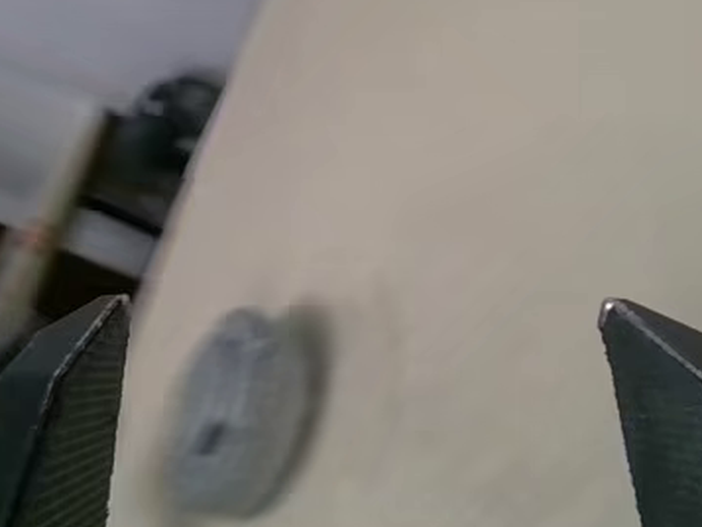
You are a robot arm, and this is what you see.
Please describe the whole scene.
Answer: Two dark, ridged gripper fingers reach in from the left and right edges over a pale beige surface. A blurred grey object with a rounded outline and a small dark spot sits toward the lower left. Beyond the surface's edge at the upper left are some indistinct dark and pale things.
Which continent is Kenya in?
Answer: Kenya is in Africa.
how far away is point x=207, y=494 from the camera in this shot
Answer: Around 36.4 cm.
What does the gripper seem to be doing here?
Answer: It seems to be moving over a surface with its jaws open, perhaps to pick something up.
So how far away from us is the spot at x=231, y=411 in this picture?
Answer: Around 36.4 cm.
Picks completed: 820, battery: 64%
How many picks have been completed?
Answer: 820 picks
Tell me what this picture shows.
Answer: A blurry view between two dark gripper fingers shows a grey, roughly oval object on a plain beige surface.
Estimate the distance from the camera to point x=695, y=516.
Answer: Around 8.5 cm.
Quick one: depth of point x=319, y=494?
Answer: Around 32.9 cm.
